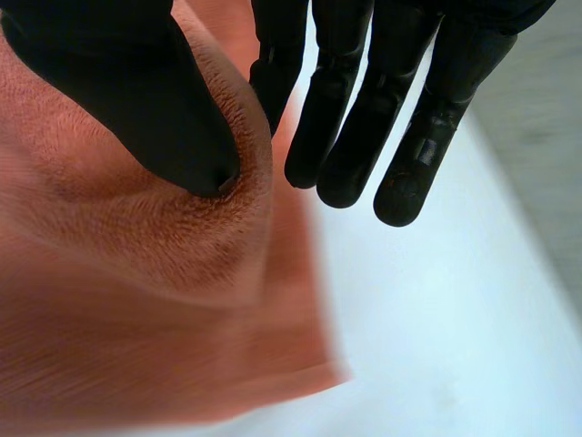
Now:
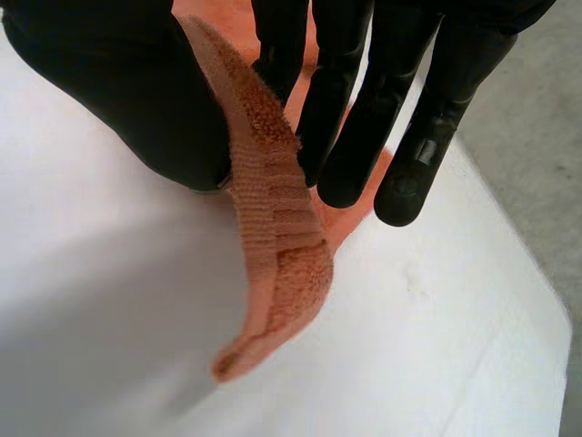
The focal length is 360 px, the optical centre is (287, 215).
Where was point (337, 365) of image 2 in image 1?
out of view
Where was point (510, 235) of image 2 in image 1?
[565, 317]
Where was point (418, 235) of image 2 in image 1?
[460, 336]
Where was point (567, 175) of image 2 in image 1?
out of view
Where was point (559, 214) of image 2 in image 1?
out of view
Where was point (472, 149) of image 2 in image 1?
[529, 212]
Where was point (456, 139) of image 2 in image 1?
[511, 199]
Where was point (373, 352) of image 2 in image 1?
out of view
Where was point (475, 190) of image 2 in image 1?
[528, 263]
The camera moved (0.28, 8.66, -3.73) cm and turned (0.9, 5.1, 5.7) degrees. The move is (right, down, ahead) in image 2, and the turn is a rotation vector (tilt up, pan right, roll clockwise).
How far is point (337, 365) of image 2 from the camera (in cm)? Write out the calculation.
Same point in image 1: out of view, so can't triangulate
Estimated depth ≈ 24.8 cm
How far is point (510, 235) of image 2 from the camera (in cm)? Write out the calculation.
Same point in image 1: (565, 317)
Lens distortion: small
With the camera's turn undone = (565, 317) rotated by (-0.9, -5.1, -5.7) degrees = (526, 292)
Shift in y = 292 - 235 = 57 px
Pixels from centre = 292 - 215 = 77 px
Depth = (focal length × move down - pixels from centre × move ahead) / shift = (360 × 8.66 - 77 × (-3.73)) / 57 = (3117.6 - (-287.21)) / 57 = 3404.81 / 57 = 59.7 cm
